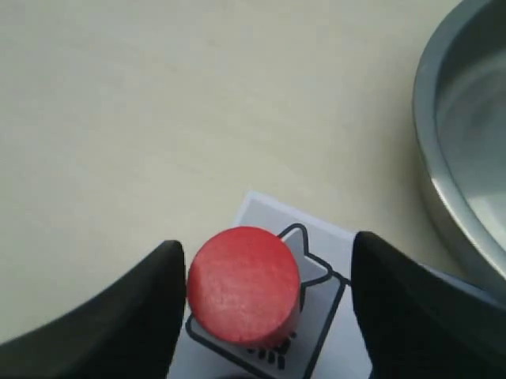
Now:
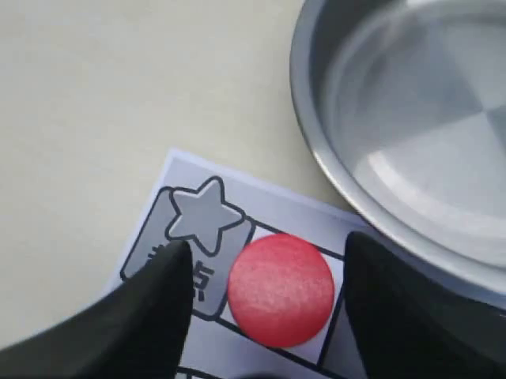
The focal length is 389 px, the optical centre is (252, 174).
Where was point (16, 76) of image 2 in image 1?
[83, 95]
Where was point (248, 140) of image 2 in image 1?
[334, 187]
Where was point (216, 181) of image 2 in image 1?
[298, 230]
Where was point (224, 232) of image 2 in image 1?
[307, 288]
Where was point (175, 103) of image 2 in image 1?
[254, 139]
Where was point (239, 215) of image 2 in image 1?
[325, 269]
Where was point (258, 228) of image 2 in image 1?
[347, 288]
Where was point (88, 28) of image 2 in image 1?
[163, 53]
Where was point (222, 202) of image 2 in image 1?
[306, 254]
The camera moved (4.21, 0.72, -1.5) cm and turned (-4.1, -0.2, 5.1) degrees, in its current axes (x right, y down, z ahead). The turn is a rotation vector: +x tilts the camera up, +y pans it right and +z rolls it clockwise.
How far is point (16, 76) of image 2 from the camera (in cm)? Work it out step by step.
Match in image 1: (83, 95)
Lens distortion: small
Corrected for the turn = (83, 95) rotated by (4.1, 0.2, -5.1) degrees = (74, 81)
Parallax in x = 74 - 16 = 58 px
Pixels from centre = 74 - 252 = -178 px
Depth = (focal length · move right - pixels from centre · move ahead) / parallax = (389 · 4.21 - (-178) · (-1.5)) / 58 = (1637.69 - 267) / 58 = 1370.69 / 58 = 23.6 cm
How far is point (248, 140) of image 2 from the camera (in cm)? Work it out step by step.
Match in image 1: (334, 187)
Lens distortion: small
Corrected for the turn = (334, 187) rotated by (4.1, 0.2, -5.1) degrees = (335, 152)
Parallax in x = 335 - 248 = 87 px
Pixels from centre = 335 - 252 = 83 px
Depth = (focal length · move right - pixels from centre · move ahead) / parallax = (389 · 4.21 - 83 · (-1.5)) / 87 = (1637.69 - (-124.5)) / 87 = 1762.19 / 87 = 20.3 cm
